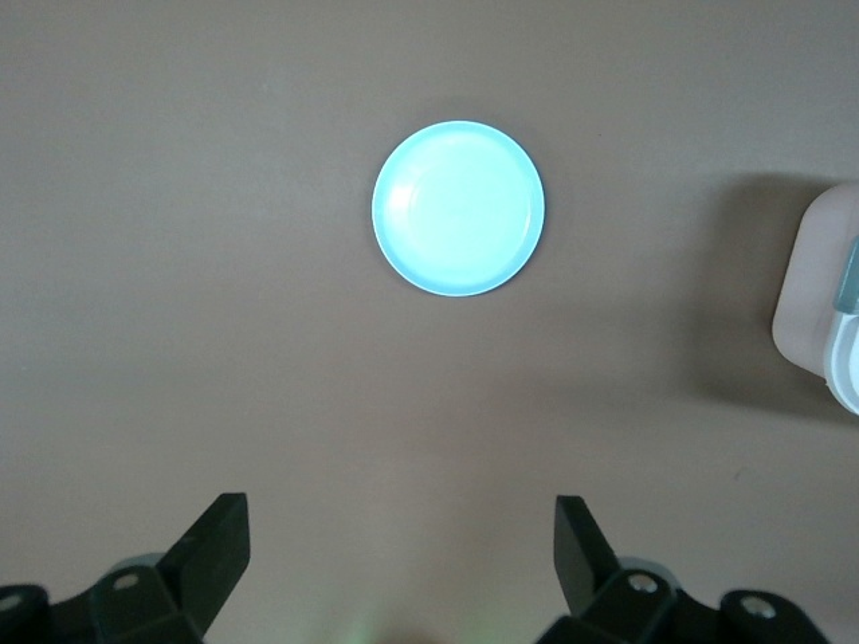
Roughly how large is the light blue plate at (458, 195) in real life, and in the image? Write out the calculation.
Actual size ≈ 18.6 cm
Edges: (458, 121), (458, 295)
Apparent size = 295 - 121 = 174 px
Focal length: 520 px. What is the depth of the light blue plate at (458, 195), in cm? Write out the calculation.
Depth = focal length · actual size / apparent size = 520 · 18.6 / 174 = 55.6 cm
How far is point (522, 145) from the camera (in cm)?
56.2
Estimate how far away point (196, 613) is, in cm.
12.4
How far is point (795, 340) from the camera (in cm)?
52.3
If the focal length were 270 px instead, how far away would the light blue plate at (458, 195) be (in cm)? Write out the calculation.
Depth = focal length · actual size / apparent size = 270 · 18.6 / 174 = 28.9 cm
